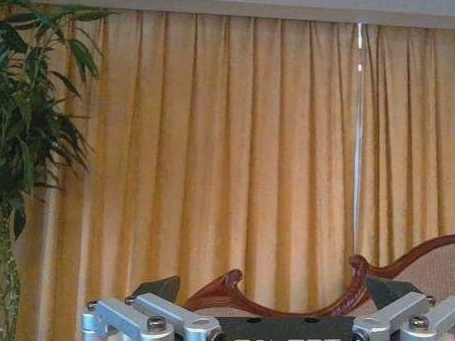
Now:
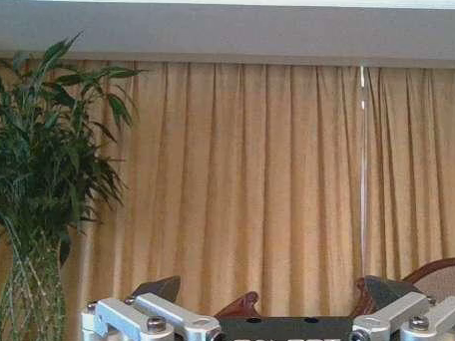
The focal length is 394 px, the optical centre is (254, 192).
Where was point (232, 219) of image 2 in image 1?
[214, 190]
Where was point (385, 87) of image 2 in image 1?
[384, 48]
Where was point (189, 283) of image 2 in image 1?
[164, 259]
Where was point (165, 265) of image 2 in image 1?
[138, 239]
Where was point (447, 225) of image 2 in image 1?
[444, 200]
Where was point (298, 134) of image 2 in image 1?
[288, 96]
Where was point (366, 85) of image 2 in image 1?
[364, 45]
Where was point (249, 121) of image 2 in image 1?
[234, 80]
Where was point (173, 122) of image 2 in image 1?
[148, 79]
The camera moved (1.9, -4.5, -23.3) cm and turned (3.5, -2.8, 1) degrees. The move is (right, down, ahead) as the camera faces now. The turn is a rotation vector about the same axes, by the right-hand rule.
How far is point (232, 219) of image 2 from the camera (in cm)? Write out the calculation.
In image 1: (214, 190)
Lens distortion: small
With the camera's turn undone = (214, 190) rotated by (-3.5, 2.8, -1) degrees = (234, 215)
Shift in y = 215 - 219 = -4 px, too small to triangulate
Estimated depth ≈ 248.2 cm
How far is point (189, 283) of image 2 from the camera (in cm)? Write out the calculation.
In image 1: (164, 259)
Lens distortion: small
With the camera's turn undone = (164, 259) rotated by (-3.5, 2.8, -1) degrees = (184, 285)
Shift in x = 184 - 189 = -5 px, too small to triangulate
Estimated depth ≈ 239.4 cm
